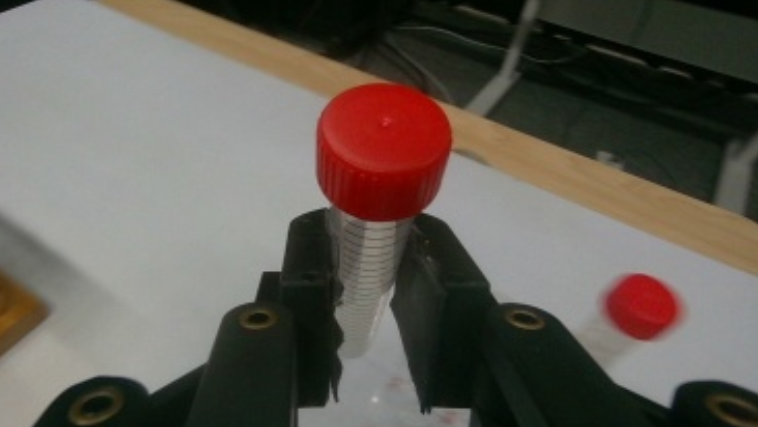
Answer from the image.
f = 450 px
Q: Find the distance between the cap at (x=384, y=125) and the camera.
A: 6.0 centimetres
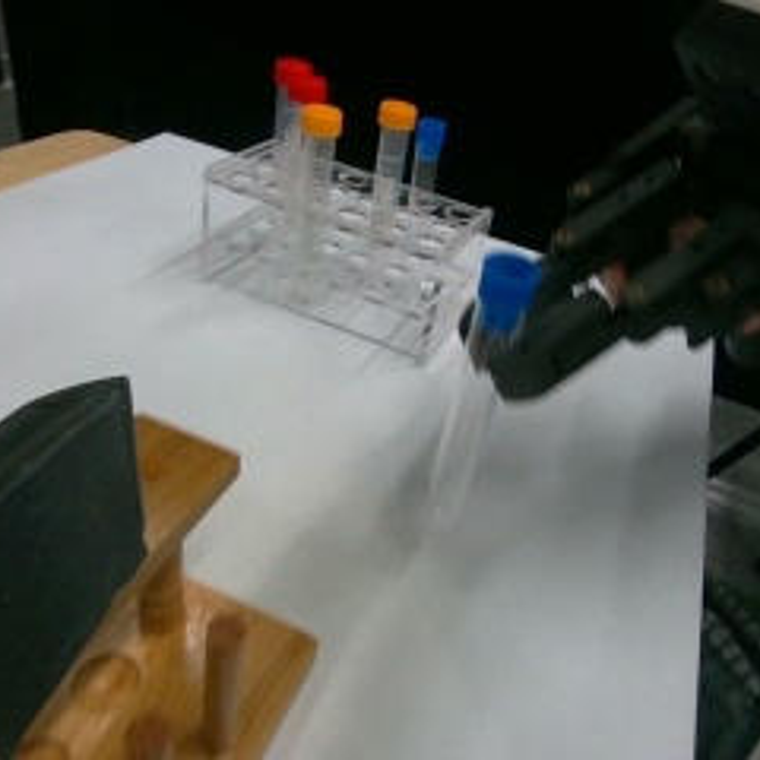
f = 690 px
Q: Find the distance between the blue cap at (x=511, y=277) and the camera.
A: 19.3 centimetres
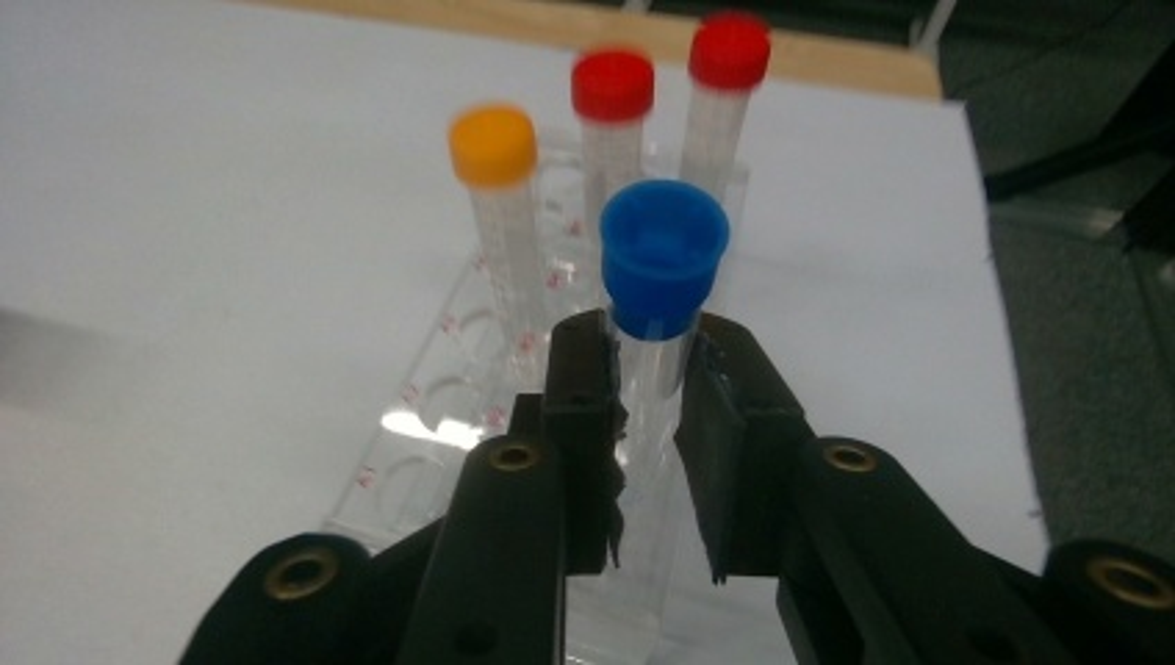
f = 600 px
Q: Find the distance between the blue cap at (x=663, y=220) and the camera.
A: 6.4 centimetres
